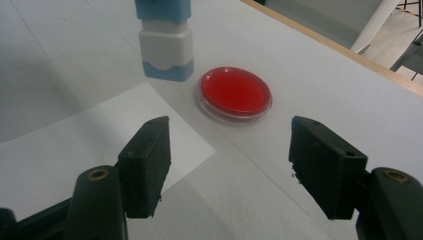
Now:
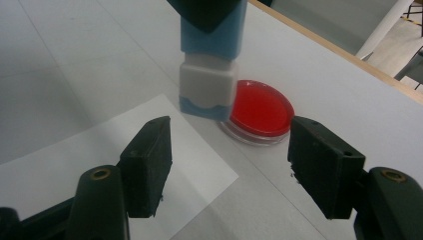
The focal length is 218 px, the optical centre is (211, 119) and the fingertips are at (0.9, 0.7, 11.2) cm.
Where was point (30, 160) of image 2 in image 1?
[22, 143]
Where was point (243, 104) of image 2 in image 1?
[222, 88]
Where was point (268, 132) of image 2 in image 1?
[246, 111]
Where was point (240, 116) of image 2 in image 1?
[219, 99]
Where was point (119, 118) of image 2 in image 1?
[105, 104]
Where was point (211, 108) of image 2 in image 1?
[169, 70]
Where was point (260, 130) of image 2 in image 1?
[238, 110]
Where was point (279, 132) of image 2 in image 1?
[257, 111]
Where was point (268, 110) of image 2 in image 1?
[247, 93]
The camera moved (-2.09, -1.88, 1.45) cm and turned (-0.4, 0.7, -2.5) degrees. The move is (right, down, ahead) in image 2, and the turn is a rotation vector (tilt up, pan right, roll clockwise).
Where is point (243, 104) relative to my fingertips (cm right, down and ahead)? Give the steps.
Match in image 1: (222, 88)
Lens distortion: small
Without the rotation = (222, 88) rotated by (0.4, -0.7, 2.5) degrees = (221, 87)
Shift in x = 221 − 243 = -22 px
Pixels from centre = 221 − 211 = 10 px
Depth = (focal length × move right − pixels from centre × move ahead) / shift = (218 × (-2.09) − 10 × 1.45) / (-22) = (-455.62 − 14.5) / (-22) = -470.12 / (-22) = 21.4 cm
Right of the camera = (x − centre x) × depth / focal length = (243 − 211) × 21.4 / 218 = 3.1 cm
Down from the camera = (y − centre y) × depth / focal length = (104 − 119) × 21.4 / 218 = -1.5 cm
Offset = (right, down, depth) − fingertips = (3.1, -1.5, 21.4) − (0.9, 0.7, 11.2) = (2.2, -2.2, 10.2) cm
Between the fingers? no
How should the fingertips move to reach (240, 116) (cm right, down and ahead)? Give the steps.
Match in image 1: (219, 99)
Lens distortion: small
Without the rotation = (219, 99) rotated by (0.4, -0.7, 2.5) degrees = (217, 98)
Shift in x = 217 − 240 = -23 px
Pixels from centre = 217 − 211 = 6 px
Depth = (focal length × move right − pixels from centre × move ahead) / shift = (218 × (-2.09) − 6 × 1.45) / (-23) = (-455.62 − 8.7) / (-23) = -464.32 / (-23) = 20.2 cm
Right of the camera = (x − centre x) × depth / focal length = (240 − 211) × 20.2 / 218 = 2.7 cm
Down from the camera = (y − centre y) × depth / focal length = (116 − 119) × 20.2 / 218 = -0.3 cm
Offset = (right, down, depth) − fingertips = (2.7, -0.3, 20.2) − (0.9, 0.7, 11.2) = (1.8, -1.0, 9.0) cm
Between the fingers? no
